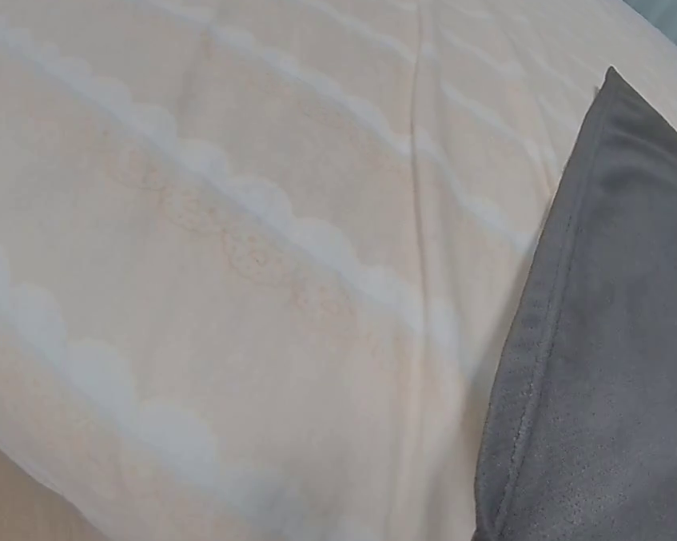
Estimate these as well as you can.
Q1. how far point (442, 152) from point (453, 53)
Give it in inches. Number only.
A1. 4.7

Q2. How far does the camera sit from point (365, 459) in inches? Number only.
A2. 4.2

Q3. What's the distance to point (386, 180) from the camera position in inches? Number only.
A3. 6.8

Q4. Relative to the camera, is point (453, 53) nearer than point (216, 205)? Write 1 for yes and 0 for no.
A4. 0

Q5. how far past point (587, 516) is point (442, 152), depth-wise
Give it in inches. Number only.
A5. 3.6

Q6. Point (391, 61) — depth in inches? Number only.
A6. 9.2

